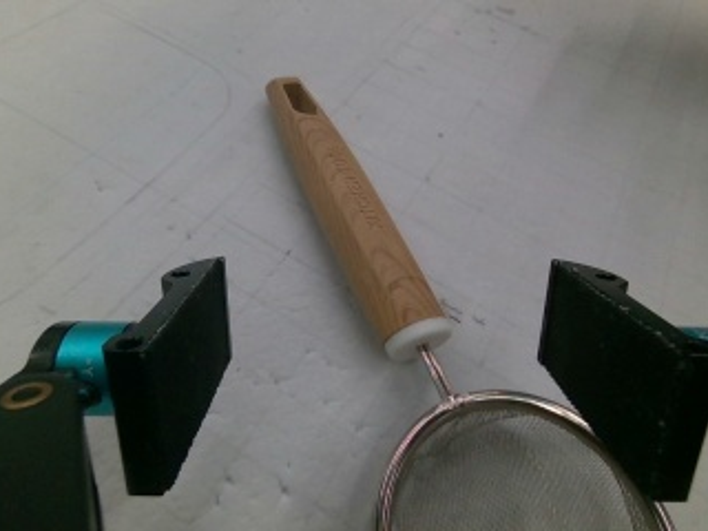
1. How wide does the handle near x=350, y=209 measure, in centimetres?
2.1 centimetres.
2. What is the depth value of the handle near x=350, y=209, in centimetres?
15.1 centimetres.
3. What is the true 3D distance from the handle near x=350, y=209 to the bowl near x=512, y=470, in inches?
3.5 inches.
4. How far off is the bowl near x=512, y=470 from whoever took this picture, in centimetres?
13.1 centimetres.
